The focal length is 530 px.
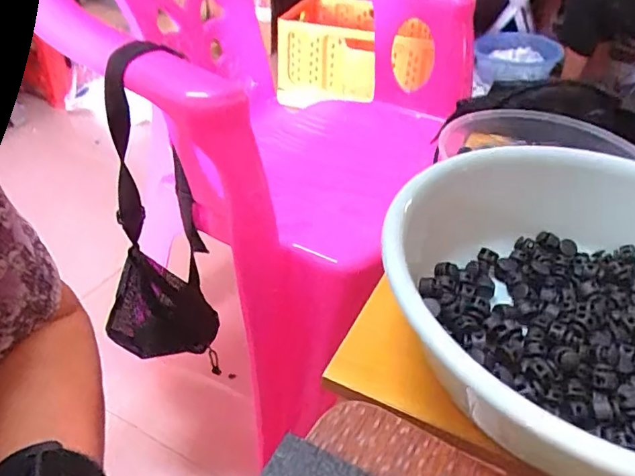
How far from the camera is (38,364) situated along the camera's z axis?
29.5 cm

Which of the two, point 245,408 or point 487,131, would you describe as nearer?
point 487,131

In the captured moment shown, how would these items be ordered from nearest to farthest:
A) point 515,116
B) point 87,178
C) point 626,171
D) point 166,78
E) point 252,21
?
point 626,171 < point 166,78 < point 515,116 < point 252,21 < point 87,178

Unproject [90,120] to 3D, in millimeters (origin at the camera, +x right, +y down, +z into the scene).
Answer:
(-706, -366, 1640)

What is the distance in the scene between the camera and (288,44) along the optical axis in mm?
1728

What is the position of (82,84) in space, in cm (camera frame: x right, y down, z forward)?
(-73.7, -48.2, 165.8)

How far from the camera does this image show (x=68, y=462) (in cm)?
24.1

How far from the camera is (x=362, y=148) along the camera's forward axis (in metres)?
0.91

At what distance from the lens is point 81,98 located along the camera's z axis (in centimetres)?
166.8

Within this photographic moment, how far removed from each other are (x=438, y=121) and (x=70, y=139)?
121.8 cm

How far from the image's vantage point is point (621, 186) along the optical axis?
451 millimetres

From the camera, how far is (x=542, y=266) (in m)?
0.45

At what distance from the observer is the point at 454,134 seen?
69.9 cm

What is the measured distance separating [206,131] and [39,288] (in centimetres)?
23.4

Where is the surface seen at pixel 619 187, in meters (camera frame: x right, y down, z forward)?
(0.259, -0.043, 0.452)

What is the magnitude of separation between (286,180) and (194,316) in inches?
13.59

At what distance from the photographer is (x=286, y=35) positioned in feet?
5.64

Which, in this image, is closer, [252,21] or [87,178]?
[252,21]

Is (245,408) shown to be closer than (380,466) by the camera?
No

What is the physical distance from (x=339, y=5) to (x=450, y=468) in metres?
2.00

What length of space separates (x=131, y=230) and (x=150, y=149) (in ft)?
0.64

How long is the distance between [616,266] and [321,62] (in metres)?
1.39

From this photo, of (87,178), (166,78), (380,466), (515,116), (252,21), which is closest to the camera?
(380,466)
